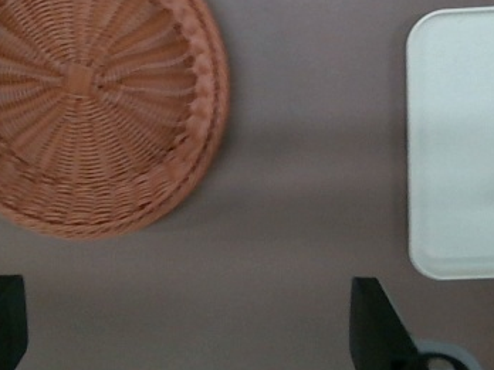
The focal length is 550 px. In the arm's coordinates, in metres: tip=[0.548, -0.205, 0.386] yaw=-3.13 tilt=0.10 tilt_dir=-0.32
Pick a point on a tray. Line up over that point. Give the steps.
Tray: at (486, 158)
Going straight down, the gripper lands at: (255, 107)
Gap right in the picture: about 0.222 m
Gap up in the picture: about -0.050 m
Picture right, in the arm's axes = (cos(yaw), sin(yaw)) = (cos(-3.13), sin(-3.13)) = (-1.000, -0.012)
Picture up, in the arm's axes = (-sin(yaw), cos(yaw)) = (0.012, -1.000)
Move = gap right * picture right + gap up * picture up = 0.222 * (-1.000, -0.012) + (-0.050) * (0.012, -1.000) = (-0.223, 0.047) m
Target = tip + move = (0.548, -0.205) + (-0.223, 0.047) = (0.325, -0.158) m
Distance to move = sqrt((-0.223)^2 + 0.047^2) = 0.228 m
Lined up already (within 0.02 m)? 0.228 >= 0.02, so no
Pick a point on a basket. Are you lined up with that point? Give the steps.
Basket: at (71, 78)
Going straight down, the gripper lands at: (255, 107)
Gap right in the picture: about -0.180 m
Gap up in the picture: about 0.031 m
Picture right, in the arm's axes = (cos(yaw), sin(yaw)) = (cos(-3.13), sin(-3.13)) = (-1.000, -0.012)
Picture up, in the arm's axes = (-sin(yaw), cos(yaw)) = (0.012, -1.000)
Move = gap right * picture right + gap up * picture up = -0.180 * (-1.000, -0.012) + 0.031 * (0.012, -1.000) = (0.180, -0.029) m
Target = tip + move = (0.548, -0.205) + (0.180, -0.029) = (0.728, -0.234) m
Distance to move = sqrt(0.180^2 + (-0.029)^2) = 0.182 m
Lined up (within 0.02 m)? 0.182 >= 0.02, so no
